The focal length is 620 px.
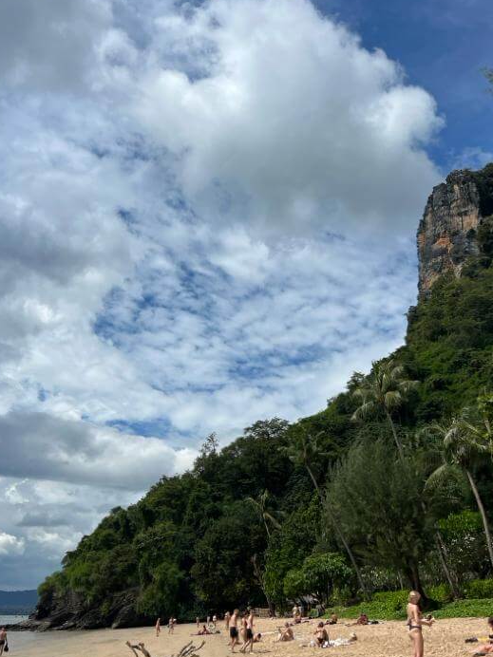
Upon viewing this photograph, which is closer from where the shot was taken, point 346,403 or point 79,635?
point 79,635

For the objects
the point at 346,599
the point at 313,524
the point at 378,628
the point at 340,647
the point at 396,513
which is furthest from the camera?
the point at 313,524

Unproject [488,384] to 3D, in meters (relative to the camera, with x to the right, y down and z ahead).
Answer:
(21.81, 5.07, 55.06)

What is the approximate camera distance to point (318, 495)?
160 feet

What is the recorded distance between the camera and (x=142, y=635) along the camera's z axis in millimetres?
45642

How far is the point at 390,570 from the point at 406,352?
43298mm

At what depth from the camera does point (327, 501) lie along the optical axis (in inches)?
1539

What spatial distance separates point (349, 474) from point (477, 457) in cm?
761

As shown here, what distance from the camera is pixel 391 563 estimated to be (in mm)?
31010

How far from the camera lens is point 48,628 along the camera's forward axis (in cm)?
6939

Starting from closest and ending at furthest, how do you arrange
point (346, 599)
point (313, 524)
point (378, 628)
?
point (378, 628) → point (346, 599) → point (313, 524)

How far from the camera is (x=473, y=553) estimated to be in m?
35.4

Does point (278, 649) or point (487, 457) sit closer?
point (278, 649)

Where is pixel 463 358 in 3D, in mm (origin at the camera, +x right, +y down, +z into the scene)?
(24117, 3429, 68346)

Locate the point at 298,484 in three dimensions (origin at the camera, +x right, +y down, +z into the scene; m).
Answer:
(5.61, 16.81, 65.43)

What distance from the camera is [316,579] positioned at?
41.8 m

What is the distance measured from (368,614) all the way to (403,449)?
46.6 feet

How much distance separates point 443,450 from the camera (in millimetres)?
38143

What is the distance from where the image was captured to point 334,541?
152ft

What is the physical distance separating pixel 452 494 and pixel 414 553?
12.4 m

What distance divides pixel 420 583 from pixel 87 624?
46333 millimetres

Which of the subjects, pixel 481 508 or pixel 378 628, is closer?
pixel 378 628

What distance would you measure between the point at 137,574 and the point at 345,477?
40300mm
